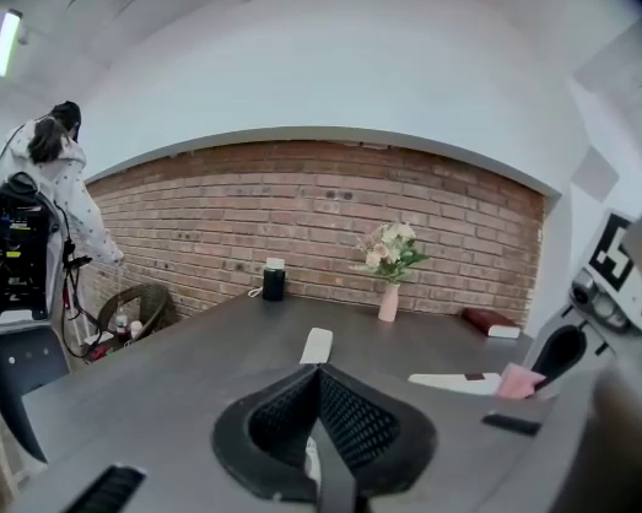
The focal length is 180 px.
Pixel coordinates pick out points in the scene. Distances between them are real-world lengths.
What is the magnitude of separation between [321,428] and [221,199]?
0.94 m

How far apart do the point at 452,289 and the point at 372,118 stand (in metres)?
0.76

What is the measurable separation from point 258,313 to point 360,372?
13.95 inches

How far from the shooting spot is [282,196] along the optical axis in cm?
78.0

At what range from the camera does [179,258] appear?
0.86 meters

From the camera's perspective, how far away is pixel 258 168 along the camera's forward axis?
789 mm

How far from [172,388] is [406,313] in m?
0.77

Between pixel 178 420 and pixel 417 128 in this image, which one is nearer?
pixel 178 420

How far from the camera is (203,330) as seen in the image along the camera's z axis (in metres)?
0.37

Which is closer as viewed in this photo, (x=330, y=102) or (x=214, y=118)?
(x=330, y=102)

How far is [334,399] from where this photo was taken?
7.9 centimetres

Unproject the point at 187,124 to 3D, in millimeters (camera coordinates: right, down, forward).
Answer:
(-636, -654, 674)

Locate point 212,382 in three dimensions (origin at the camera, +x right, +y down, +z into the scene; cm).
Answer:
(-17.0, 19.6, 22.6)

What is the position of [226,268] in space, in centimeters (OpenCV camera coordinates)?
(-45.4, 5.2, 82.4)

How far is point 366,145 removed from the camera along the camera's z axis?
72.7 cm

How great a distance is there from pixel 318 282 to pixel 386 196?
45.7cm

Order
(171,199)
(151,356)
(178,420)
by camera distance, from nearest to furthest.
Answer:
(178,420)
(151,356)
(171,199)

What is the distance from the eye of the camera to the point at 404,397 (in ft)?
0.80

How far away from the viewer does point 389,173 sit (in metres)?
0.72

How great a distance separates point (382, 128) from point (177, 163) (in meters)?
1.07

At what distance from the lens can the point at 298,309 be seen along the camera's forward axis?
61.6 cm

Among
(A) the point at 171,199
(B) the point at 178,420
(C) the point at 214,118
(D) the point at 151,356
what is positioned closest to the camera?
(B) the point at 178,420

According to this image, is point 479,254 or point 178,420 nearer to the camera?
point 178,420
